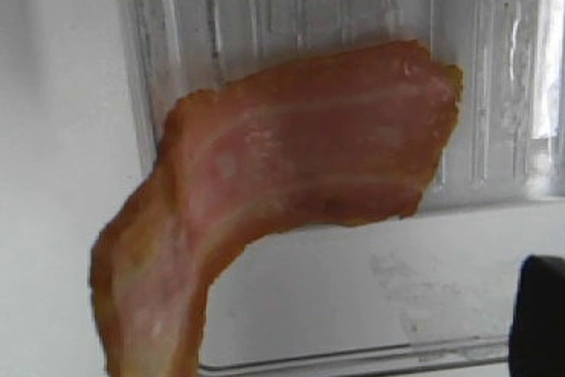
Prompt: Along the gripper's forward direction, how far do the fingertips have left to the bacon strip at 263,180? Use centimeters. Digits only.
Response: 6.6

